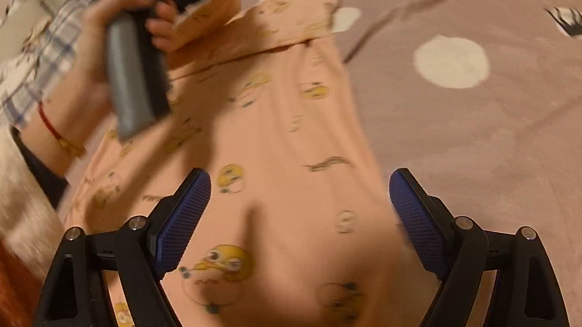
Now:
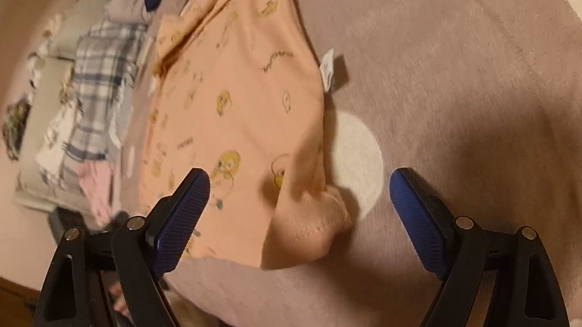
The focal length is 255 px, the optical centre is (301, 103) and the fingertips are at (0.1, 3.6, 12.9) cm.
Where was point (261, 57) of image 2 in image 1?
[305, 151]
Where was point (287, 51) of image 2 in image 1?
[346, 158]
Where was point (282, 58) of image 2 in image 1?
[341, 166]
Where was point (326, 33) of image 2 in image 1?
[396, 155]
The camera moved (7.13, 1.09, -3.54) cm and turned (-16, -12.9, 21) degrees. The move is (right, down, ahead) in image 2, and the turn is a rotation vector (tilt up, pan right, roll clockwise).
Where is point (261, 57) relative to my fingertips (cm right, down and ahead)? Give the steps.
In image 1: (305, 151)
Lens distortion: small
With the camera's turn undone = (305, 151) rotated by (16, 12.9, -21) degrees = (367, 65)
Disparity in x = 367 - 261 = 106 px
Pixels from centre = 367 - 301 = 66 px
Depth = (focal length * move right - pixels from centre * move ahead) / disparity = (255 * 7.13 - 66 * (-3.54)) / 106 = (1818.15 - (-233.64)) / 106 = 2051.79 / 106 = 19.4 cm
Right of the camera = (x - centre x) * depth / focal length = (261 - 301) * 19.4 / 255 = -3.0 cm
Down from the camera = (y - centre y) * depth / focal length = (57 - 103) * 19.4 / 255 = -3.5 cm
From the fingertips = (right, down, depth) - fingertips = (-3.0, -3.5, 19.4) - (0.1, 3.6, 12.9) = (-3.1, -7.1, 6.5) cm
If I closed now, would that point be between the fingertips? no
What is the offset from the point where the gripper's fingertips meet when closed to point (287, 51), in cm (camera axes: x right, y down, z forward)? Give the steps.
In image 1: (346, 158)
Lens distortion: small
With the camera's turn undone = (346, 158) rotated by (16, 12.9, -21) degrees = (412, 57)
Disparity in x = 412 - 287 = 125 px
Pixels from centre = 412 - 301 = 111 px
Depth = (focal length * move right - pixels from centre * move ahead) / disparity = (255 * 7.13 - 111 * (-3.54)) / 125 = (1818.15 - (-392.94)) / 125 = 2211.09 / 125 = 17.7 cm
Right of the camera = (x - centre x) * depth / focal length = (287 - 301) * 17.7 / 255 = -1.0 cm
Down from the camera = (y - centre y) * depth / focal length = (51 - 103) * 17.7 / 255 = -3.6 cm
From the fingertips = (right, down, depth) - fingertips = (-1.0, -3.6, 17.7) - (0.1, 3.6, 12.9) = (-1.1, -7.2, 4.8) cm
If I closed now, would that point be between the fingertips? no
